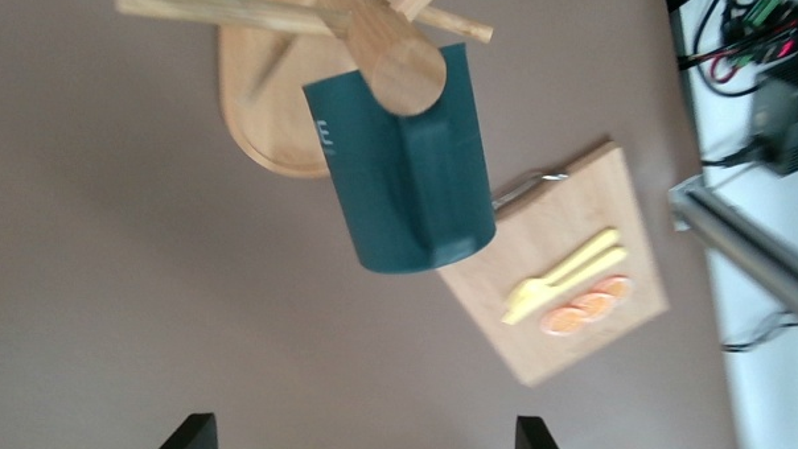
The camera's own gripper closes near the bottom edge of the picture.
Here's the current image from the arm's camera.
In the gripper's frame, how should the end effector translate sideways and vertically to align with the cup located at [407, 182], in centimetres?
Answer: Right 1.4 cm, then up 8.6 cm
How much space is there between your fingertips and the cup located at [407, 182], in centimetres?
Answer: About 9.3 cm
